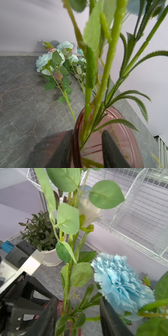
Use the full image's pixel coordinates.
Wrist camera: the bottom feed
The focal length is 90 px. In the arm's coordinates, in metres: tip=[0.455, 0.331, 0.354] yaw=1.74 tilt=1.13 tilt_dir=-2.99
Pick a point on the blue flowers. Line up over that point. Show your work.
Blue flowers: at (66, 284)
Going straight down, the gripper lands at: (75, 314)
Offset right in the picture: about -0.018 m
Offset up in the picture: about 0.038 m
Picture right, in the arm's axes = (cos(yaw), sin(yaw)) = (cos(1.74), sin(1.74)) = (-0.168, 0.986)
Picture up, in the arm's axes = (-sin(yaw), cos(yaw)) = (-0.986, -0.168)
Move = offset right * picture right + offset up * picture up = -0.018 * (-0.168, 0.986) + 0.038 * (-0.986, -0.168) = (-0.034, -0.024) m
New position = tip + move = (0.455, 0.331) + (-0.034, -0.024) = (0.421, 0.307) m
Length of the move = sqrt((-0.034)^2 + (-0.024)^2) = 0.042 m
Lined up before moving (within 0.02 m)? 0.042 >= 0.02, so no
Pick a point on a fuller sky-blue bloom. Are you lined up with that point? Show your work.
Fuller sky-blue bloom: at (120, 284)
Going straight down, the gripper lands at: (75, 314)
Offset right in the picture: about 0.037 m
Offset up in the picture: about 0.011 m
Picture right, in the arm's axes = (cos(yaw), sin(yaw)) = (cos(1.74), sin(1.74)) = (-0.168, 0.986)
Picture up, in the arm's axes = (-sin(yaw), cos(yaw)) = (-0.986, -0.168)
Move = offset right * picture right + offset up * picture up = 0.037 * (-0.168, 0.986) + 0.011 * (-0.986, -0.168) = (-0.017, 0.035) m
New position = tip + move = (0.455, 0.331) + (-0.017, 0.035) = (0.438, 0.366) m
Length of the move = sqrt((-0.017)^2 + 0.035^2) = 0.039 m
Lined up (within 0.02 m)? 0.039 >= 0.02, so no
